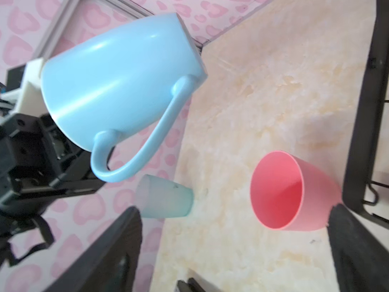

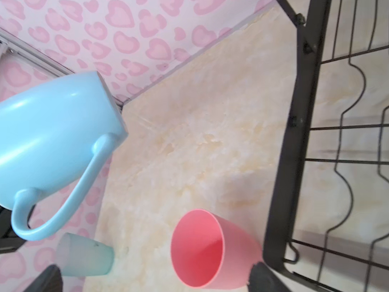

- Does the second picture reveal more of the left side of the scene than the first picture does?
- no
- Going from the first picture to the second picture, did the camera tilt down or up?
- up
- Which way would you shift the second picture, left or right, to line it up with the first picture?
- right
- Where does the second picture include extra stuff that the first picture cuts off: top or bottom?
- top
